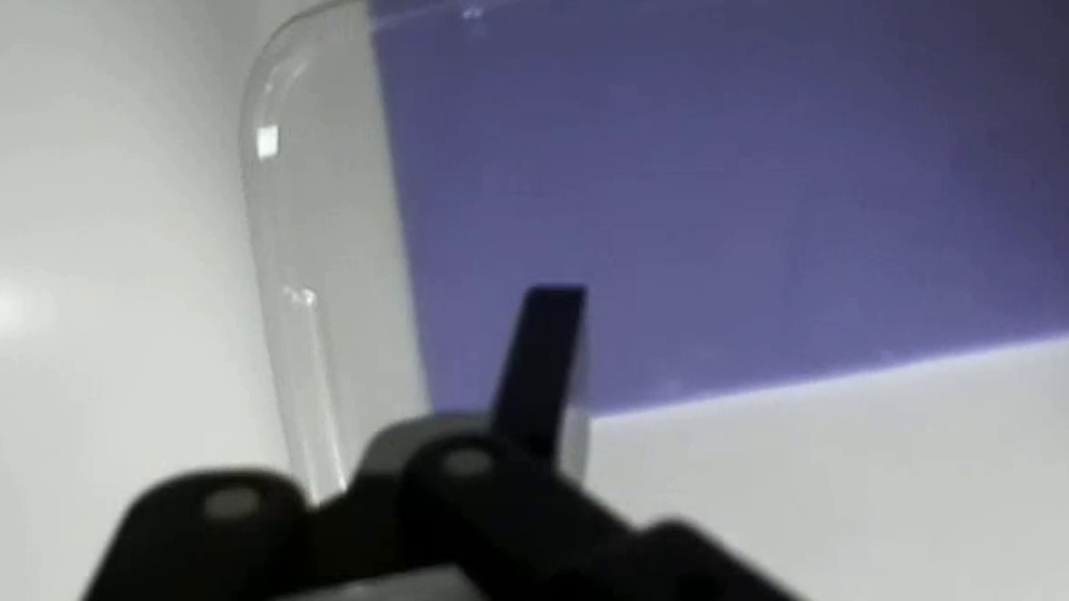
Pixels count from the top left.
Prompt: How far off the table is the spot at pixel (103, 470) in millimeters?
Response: Around 0 mm.

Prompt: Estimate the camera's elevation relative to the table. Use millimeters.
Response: Around 185 mm.

